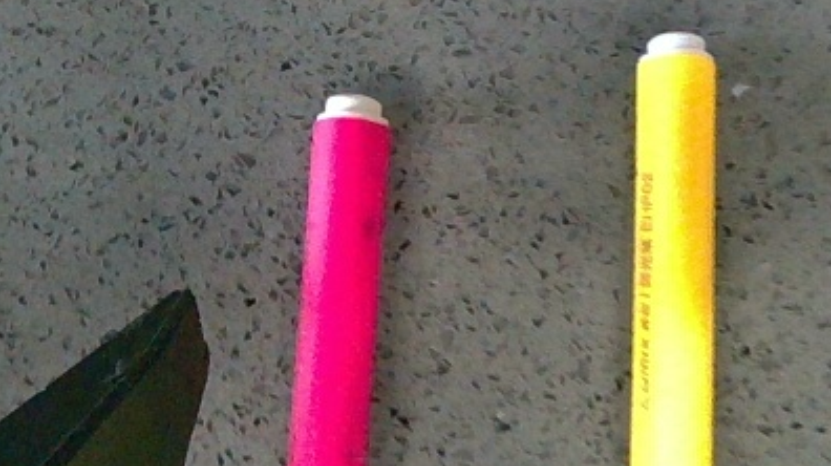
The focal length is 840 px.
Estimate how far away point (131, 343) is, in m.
0.087
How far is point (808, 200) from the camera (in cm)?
16.0
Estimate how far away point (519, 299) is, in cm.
16.3
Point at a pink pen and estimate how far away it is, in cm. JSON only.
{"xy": [351, 137], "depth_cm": 16.0}
